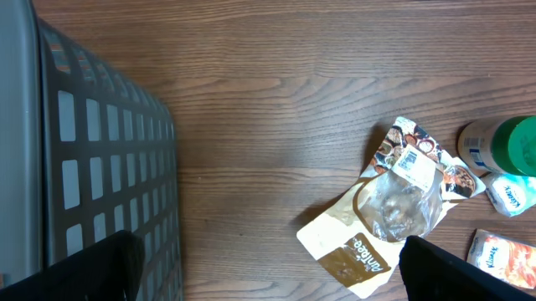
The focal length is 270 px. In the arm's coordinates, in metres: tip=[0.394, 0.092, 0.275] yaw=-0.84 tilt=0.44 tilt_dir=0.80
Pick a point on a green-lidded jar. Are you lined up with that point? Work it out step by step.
Green-lidded jar: pixel (497, 138)
Where the gripper would land: (275, 172)
Error right in the image ≈ 0.242 m
Error up in the image ≈ 0.047 m
Image right, in the arm's axes = (cos(yaw), sin(yaw)) = (cos(-0.84), sin(-0.84)) = (0.667, -0.745)
Image up, in the arm's axes = (-sin(yaw), cos(yaw)) = (0.745, 0.667)
Move = error right × image right + error up × image up = 0.242 × (0.667, -0.745) + 0.047 × (0.745, 0.667) = (0.196, -0.149) m
New position = tip + move = (0.394, 0.092) + (0.196, -0.149) = (0.590, -0.057) m
Distance to move = √(0.196² + (-0.149)²) = 0.246 m
Lined up (within 0.02 m)? 0.246 ≥ 0.02, so no
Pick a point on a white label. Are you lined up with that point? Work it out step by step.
White label: pixel (414, 167)
Where the gripper would land: (275, 172)
Error right in the image ≈ 0.164 m
Error up in the image ≈ 0.013 m
Image right, in the arm's axes = (cos(yaw), sin(yaw)) = (cos(-0.84), sin(-0.84)) = (0.667, -0.745)
Image up, in the arm's axes = (-sin(yaw), cos(yaw)) = (0.745, 0.667)
Move = error right × image right + error up × image up = 0.164 × (0.667, -0.745) + 0.013 × (0.745, 0.667) = (0.119, -0.114) m
New position = tip + move = (0.394, 0.092) + (0.119, -0.114) = (0.513, -0.022) m
Distance to move = √(0.119² + (-0.114)²) = 0.165 m
Lined up (within 0.02 m)? 0.165 ≥ 0.02, so no
